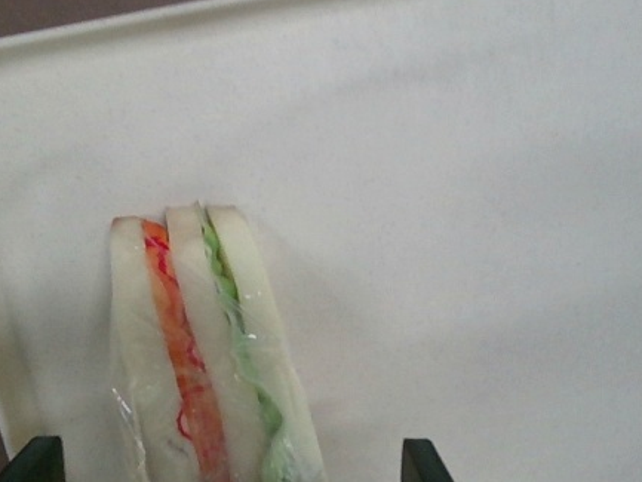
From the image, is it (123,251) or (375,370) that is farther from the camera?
(375,370)

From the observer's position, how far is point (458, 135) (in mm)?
223

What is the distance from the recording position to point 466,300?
23.1 cm

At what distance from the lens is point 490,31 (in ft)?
0.724

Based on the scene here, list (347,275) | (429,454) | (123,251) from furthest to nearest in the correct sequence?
(347,275), (123,251), (429,454)

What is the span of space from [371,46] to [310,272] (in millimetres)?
86

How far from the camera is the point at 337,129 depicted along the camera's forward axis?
21.6 centimetres

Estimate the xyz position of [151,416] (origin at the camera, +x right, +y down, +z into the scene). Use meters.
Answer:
(-0.049, 0.051, 0.161)

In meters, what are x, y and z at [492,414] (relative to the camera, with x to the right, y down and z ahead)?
(0.070, 0.072, 0.239)

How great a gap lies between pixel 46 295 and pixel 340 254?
4.35 inches

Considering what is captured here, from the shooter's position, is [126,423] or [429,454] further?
[126,423]

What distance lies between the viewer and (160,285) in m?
0.185

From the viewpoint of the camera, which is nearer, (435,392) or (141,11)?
(141,11)

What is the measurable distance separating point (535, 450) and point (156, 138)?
19.9 cm

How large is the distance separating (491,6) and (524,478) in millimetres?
190

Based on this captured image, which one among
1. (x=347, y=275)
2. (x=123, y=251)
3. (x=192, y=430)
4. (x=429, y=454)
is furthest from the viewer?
(x=347, y=275)

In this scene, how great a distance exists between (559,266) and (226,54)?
153mm

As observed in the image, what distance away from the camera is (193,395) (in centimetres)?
16.6

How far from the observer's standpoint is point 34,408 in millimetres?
208

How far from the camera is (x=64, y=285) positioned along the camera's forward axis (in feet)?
0.673

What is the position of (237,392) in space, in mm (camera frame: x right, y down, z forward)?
(-25, 45, 169)

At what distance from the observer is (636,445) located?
0.251 metres

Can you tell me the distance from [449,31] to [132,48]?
0.378ft
